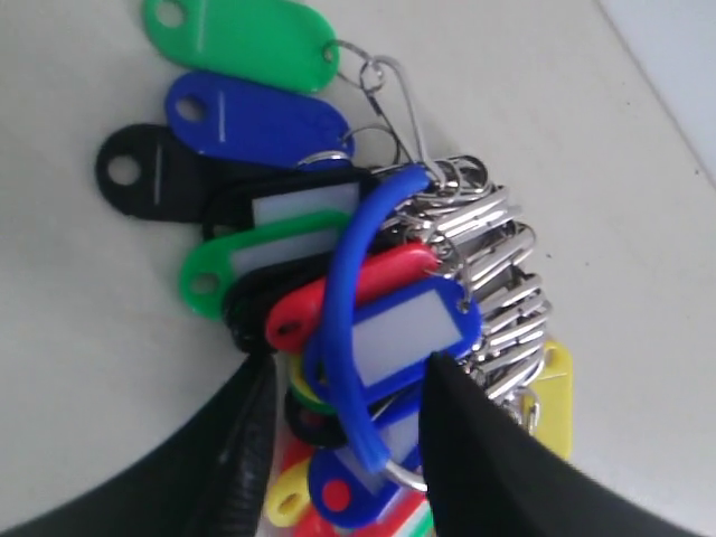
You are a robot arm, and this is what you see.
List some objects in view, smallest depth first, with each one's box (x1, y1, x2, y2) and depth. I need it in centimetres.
1. black key tag: [95, 124, 279, 224], 12.3 cm
2. blue key tag: [166, 72, 355, 168], 12.7 cm
3. green key tag: [179, 211, 349, 319], 12.9 cm
4. black key tag: [222, 253, 331, 352], 13.0 cm
5. black key tag: [202, 166, 379, 239], 13.0 cm
6. red key tag: [266, 243, 439, 354], 13.2 cm
7. blue key tag: [308, 389, 421, 529], 13.4 cm
8. black key tag: [284, 389, 347, 450], 13.5 cm
9. blue key tag: [304, 276, 481, 406], 13.6 cm
10. green key tag: [144, 0, 339, 93], 13.7 cm
11. silver metal clip: [418, 188, 509, 242], 14.9 cm
12. silver metal clip: [467, 224, 536, 292], 16.0 cm
13. silver metal clip: [479, 333, 547, 375], 16.8 cm
14. silver metal clip: [486, 352, 545, 404], 16.9 cm
15. silver metal clip: [481, 274, 543, 315], 17.2 cm
16. yellow key tag: [524, 340, 574, 460], 18.9 cm

